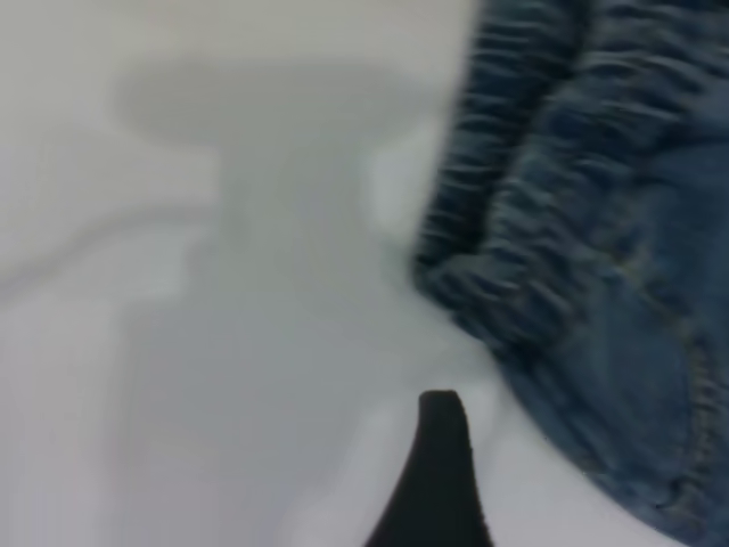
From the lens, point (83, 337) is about 27 centimetres away.
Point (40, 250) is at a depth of 28 centimetres.
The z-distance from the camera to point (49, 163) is 28 centimetres.
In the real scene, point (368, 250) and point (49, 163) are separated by 13 centimetres, point to point.
